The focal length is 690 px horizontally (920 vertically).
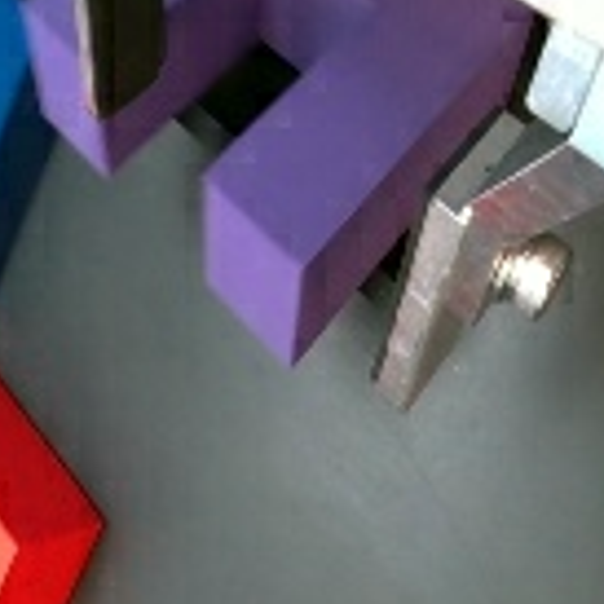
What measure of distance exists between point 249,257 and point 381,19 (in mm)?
64

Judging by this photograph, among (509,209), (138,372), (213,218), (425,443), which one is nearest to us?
(509,209)

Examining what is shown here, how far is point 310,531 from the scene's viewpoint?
0.797 ft

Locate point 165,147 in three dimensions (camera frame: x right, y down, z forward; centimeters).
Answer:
(-5.5, -4.6, 27.3)

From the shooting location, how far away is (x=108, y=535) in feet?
0.888

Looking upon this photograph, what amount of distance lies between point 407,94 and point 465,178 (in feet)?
0.225

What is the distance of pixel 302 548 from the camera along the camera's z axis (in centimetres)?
24.3

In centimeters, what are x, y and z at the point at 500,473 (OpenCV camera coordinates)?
(6.1, 4.1, 22.4)

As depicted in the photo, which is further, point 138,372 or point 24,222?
point 24,222

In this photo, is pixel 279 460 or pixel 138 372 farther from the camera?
pixel 138 372

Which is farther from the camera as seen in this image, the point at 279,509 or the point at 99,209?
the point at 99,209

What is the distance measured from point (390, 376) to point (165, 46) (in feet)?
0.293

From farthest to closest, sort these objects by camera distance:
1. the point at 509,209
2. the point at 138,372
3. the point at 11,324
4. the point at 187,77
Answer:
the point at 11,324 > the point at 138,372 > the point at 187,77 > the point at 509,209

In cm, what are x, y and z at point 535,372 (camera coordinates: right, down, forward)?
(7.1, 1.7, 22.2)

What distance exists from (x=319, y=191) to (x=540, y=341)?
0.317 feet

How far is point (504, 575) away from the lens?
221 mm

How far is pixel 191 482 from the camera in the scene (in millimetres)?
260

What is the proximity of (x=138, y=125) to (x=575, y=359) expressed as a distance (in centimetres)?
14.0

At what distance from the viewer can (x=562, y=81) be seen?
101 mm

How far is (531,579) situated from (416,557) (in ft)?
0.113

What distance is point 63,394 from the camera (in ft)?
0.927

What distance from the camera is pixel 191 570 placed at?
257 mm

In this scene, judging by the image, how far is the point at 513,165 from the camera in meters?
0.107
